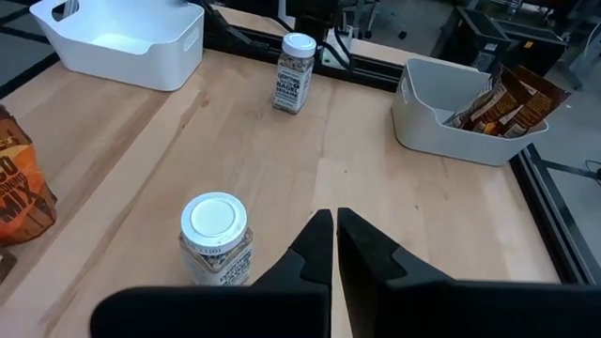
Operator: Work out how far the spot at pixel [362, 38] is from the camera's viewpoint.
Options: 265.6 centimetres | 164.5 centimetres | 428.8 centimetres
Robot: 265.6 centimetres
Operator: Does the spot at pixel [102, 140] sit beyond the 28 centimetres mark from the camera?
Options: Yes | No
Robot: Yes
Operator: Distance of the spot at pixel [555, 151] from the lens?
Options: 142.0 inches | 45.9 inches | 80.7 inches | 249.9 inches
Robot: 80.7 inches
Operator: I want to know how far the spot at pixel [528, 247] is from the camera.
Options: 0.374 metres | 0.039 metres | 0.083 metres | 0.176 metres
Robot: 0.374 metres
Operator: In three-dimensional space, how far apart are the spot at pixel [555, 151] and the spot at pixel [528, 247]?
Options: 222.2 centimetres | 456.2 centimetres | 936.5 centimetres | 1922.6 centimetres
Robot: 222.2 centimetres
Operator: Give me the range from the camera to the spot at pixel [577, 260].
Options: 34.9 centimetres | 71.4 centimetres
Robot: 34.9 centimetres
